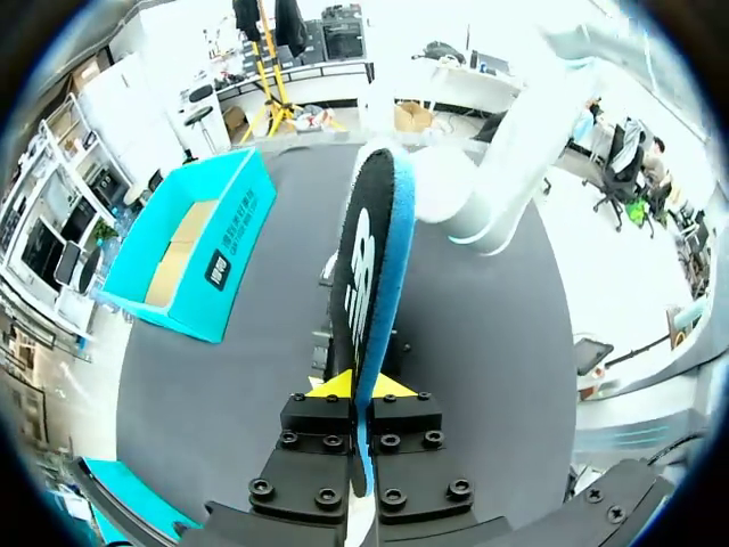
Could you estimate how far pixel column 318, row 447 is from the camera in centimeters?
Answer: 6.7
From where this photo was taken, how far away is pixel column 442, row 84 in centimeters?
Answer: 196.0
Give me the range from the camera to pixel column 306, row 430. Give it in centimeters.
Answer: 7.5
